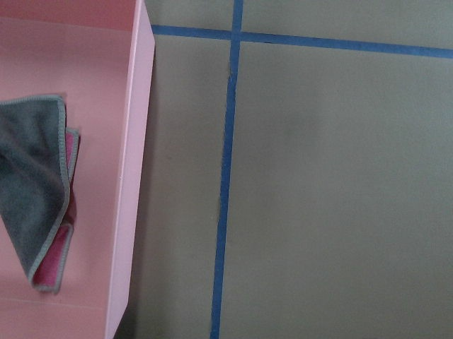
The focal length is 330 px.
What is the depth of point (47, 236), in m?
0.330
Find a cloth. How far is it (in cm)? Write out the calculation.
Pixel: (32, 197)
Edge pixels: (39, 95), (39, 290)
Span in pixels = 290 - 95 = 195 px
Actual span ≈ 21.1 cm
Depth = focal length · actual span / span in pixels = 330 · 21.1 / 195 = 35.7 cm
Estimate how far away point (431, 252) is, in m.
0.371
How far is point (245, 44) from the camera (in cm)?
36.2
